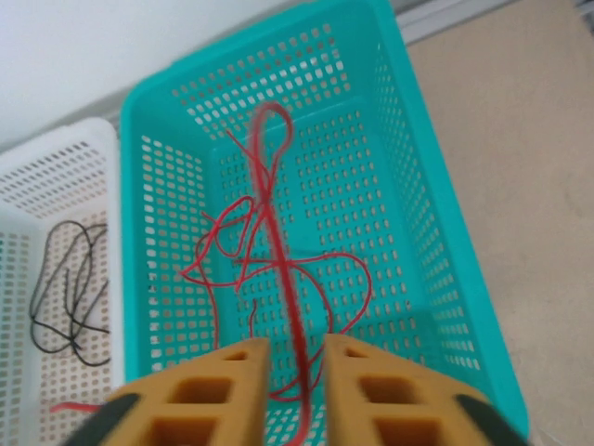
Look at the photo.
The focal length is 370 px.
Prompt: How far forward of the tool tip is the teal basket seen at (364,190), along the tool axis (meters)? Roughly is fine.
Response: Around 0.26 meters forward.

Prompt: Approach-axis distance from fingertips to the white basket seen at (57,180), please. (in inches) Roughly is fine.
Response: 13 inches.

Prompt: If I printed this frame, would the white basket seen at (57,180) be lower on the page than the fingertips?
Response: No.

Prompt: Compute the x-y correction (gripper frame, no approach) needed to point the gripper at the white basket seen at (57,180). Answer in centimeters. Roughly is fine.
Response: The gripper should go 28 centimeters to the left and 8 centimeters down.

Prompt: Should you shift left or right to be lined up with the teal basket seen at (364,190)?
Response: It's right for the teal basket seen at (364,190).

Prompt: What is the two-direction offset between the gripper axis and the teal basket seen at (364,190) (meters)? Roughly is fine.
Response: To line the gripper up with the teal basket seen at (364,190) in its own frame, it should move 0.06 meters to the right and 0.06 meters down.

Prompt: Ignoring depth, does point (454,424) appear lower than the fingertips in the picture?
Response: Yes.

